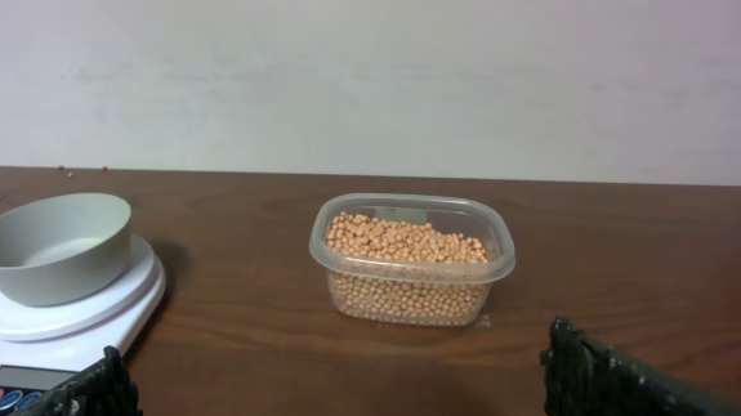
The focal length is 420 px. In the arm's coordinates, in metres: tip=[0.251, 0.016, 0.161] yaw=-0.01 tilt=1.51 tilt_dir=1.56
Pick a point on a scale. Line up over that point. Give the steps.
Scale: at (9, 348)
Going straight down, the gripper lands: below the image
Error right in the image: about -0.232 m
Error up in the image: about 0.160 m
Image right, in the arm's axes = (cos(yaw), sin(yaw)) = (cos(-0.01), sin(-0.01)) = (1.000, -0.010)
Image up, in the arm's axes = (-sin(yaw), cos(yaw)) = (0.010, 1.000)
Move = error right * image right + error up * image up = -0.232 * (1.000, -0.010) + 0.160 * (0.010, 1.000) = (-0.230, 0.162) m
New position = tip + move = (0.251, 0.016) + (-0.230, 0.162) = (0.021, 0.178) m
Length of the move = sqrt((-0.230)^2 + 0.162^2) = 0.281 m
Lined up before moving (within 0.02 m)? 0.281 >= 0.02, so no
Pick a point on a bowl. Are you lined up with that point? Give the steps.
Bowl: at (47, 250)
Going straight down, the gripper lands: below the image
Error right in the image: about -0.254 m
Error up in the image: about 0.256 m
Image right, in the arm's axes = (cos(yaw), sin(yaw)) = (cos(-0.01), sin(-0.01)) = (1.000, -0.010)
Image up, in the arm's axes = (-sin(yaw), cos(yaw)) = (0.010, 1.000)
Move = error right * image right + error up * image up = -0.254 * (1.000, -0.010) + 0.256 * (0.010, 1.000) = (-0.251, 0.259) m
New position = tip + move = (0.251, 0.016) + (-0.251, 0.259) = (0.000, 0.275) m
Length of the move = sqrt((-0.251)^2 + 0.259^2) = 0.361 m
Lined up (within 0.02 m)? 0.361 >= 0.02, so no
